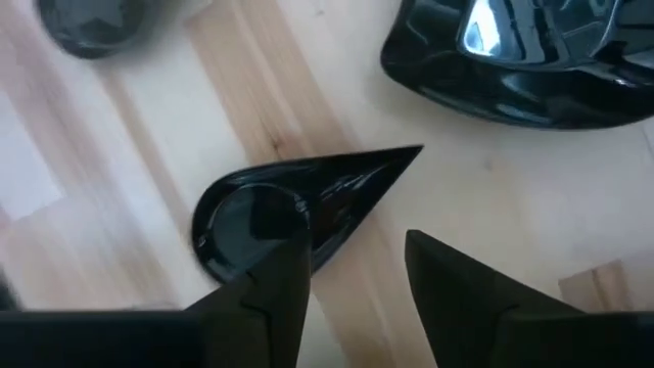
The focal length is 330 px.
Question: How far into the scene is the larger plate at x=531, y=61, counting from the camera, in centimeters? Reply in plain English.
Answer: From the lens, the larger plate at x=531, y=61 is about 9.0 centimeters away.

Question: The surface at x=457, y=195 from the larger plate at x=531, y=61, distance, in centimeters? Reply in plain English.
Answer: Taking depth into account, the surface at x=457, y=195 and the larger plate at x=531, y=61 are 5.4 centimeters apart.

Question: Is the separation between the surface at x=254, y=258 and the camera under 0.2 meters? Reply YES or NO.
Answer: YES.

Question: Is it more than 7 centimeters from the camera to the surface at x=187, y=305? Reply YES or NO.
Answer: YES.

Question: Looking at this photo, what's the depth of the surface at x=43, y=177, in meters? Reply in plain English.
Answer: Seen from the camera, the surface at x=43, y=177 lies at a depth of 0.157 meters.

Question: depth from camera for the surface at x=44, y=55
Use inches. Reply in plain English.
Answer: The surface at x=44, y=55 appears at a camera distance of 5.7 inches.

